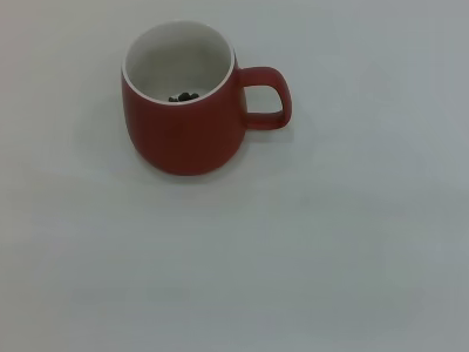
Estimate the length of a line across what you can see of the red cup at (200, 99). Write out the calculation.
Actual size ≈ 11.1 cm
Opposite edges: (155, 27), (234, 152)
Size in the image = √((234 - 155)² + (152 - 27)²) = 148 px
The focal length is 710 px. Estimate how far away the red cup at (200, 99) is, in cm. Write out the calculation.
Depth = focal length × actual size / size in the image = 710 × 11.1 / 148 = 53.2 cm
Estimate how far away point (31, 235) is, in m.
0.536
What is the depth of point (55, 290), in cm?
51.5
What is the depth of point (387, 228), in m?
0.533
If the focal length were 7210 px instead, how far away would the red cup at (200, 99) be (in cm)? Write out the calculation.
Depth = focal length × actual size / size in the image = 7210 × 11.1 / 148 = 540.8 cm
